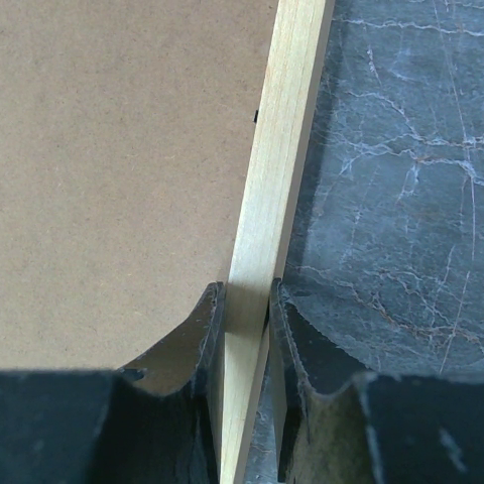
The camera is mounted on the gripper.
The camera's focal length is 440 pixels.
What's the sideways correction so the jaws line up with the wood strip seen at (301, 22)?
About 17 millimetres right.
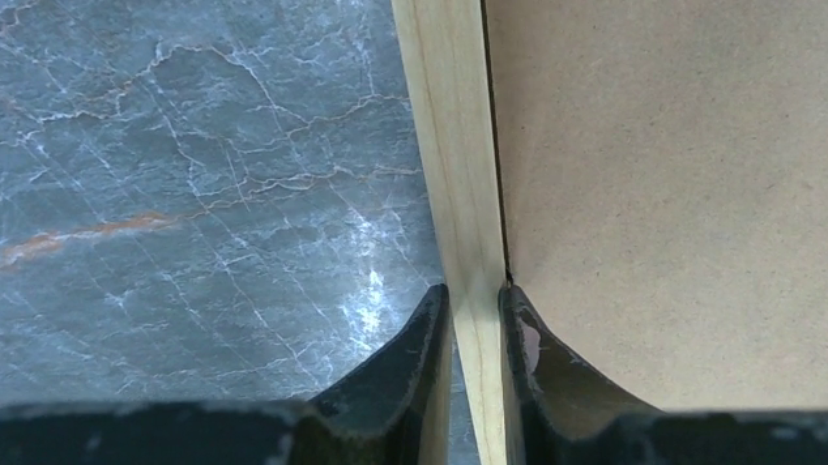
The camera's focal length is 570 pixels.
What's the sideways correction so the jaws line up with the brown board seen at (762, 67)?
About 57 millimetres right.
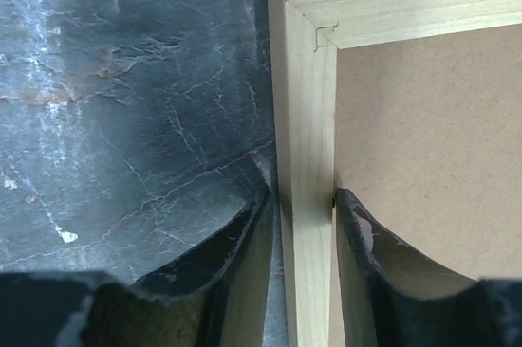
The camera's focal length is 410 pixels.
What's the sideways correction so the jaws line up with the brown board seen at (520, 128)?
About 92 millimetres right.
